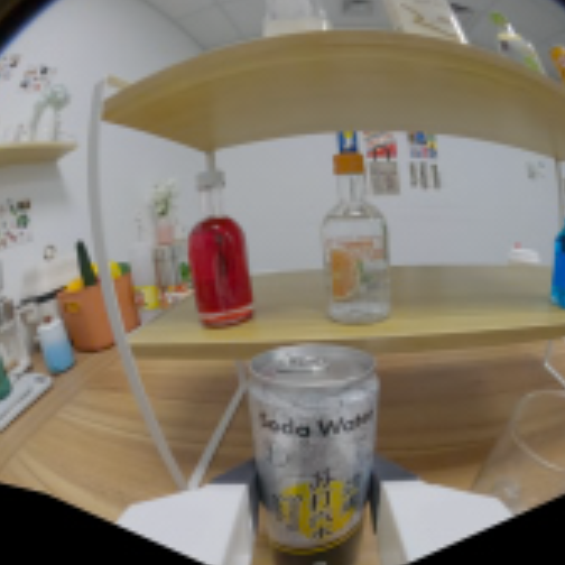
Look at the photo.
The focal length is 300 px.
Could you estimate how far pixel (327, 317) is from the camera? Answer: 17.9 cm
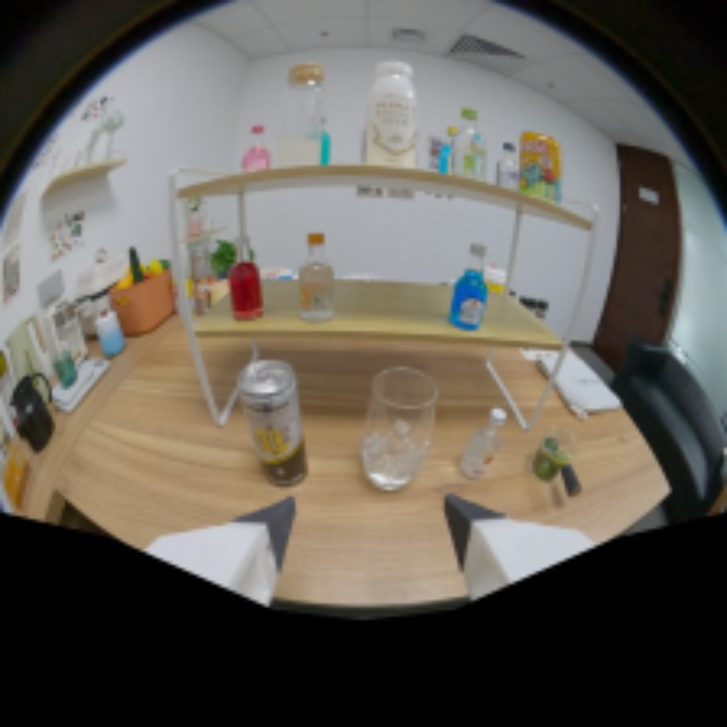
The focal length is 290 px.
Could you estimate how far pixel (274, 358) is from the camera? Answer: 54.0 cm
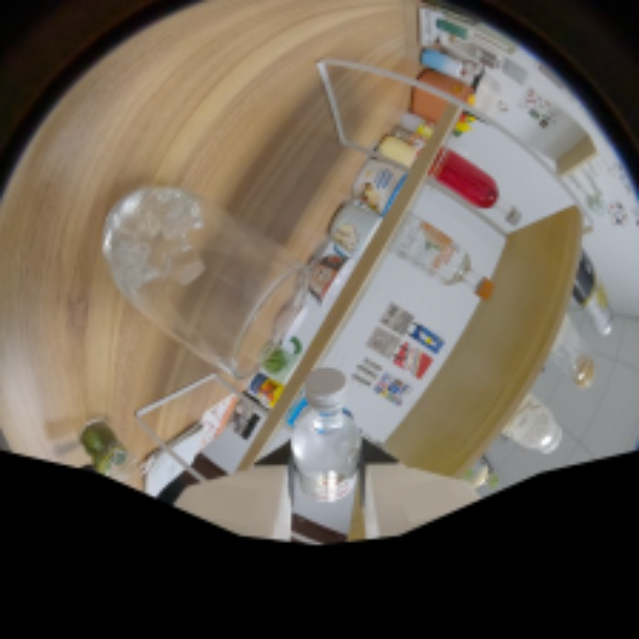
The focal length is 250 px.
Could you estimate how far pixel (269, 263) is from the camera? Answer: 9.1 cm
